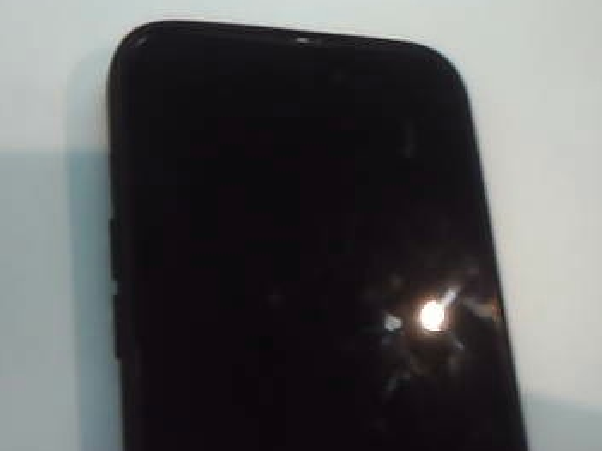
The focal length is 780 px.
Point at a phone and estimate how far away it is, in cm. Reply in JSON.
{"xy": [326, 448], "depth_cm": 14.8}
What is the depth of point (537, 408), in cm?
18.3
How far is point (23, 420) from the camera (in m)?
0.136
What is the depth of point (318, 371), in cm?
15.1
